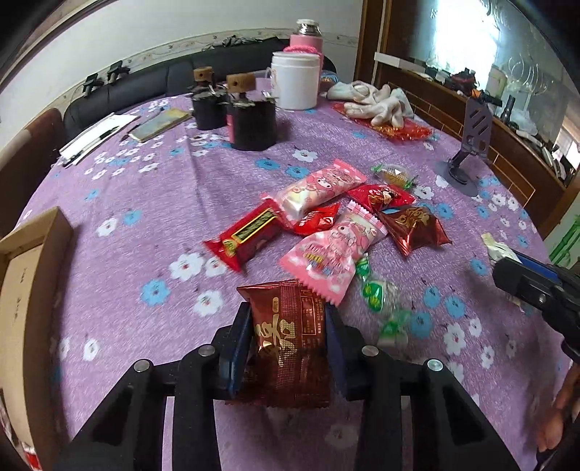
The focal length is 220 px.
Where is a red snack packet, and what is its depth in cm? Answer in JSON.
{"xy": [240, 241], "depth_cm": 14.4}
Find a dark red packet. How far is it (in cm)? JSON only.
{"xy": [289, 373], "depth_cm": 9.3}
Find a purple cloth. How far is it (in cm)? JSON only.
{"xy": [141, 290], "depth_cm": 13.6}
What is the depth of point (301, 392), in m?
0.09
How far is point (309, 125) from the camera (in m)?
0.26
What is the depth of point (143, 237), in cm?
16.3
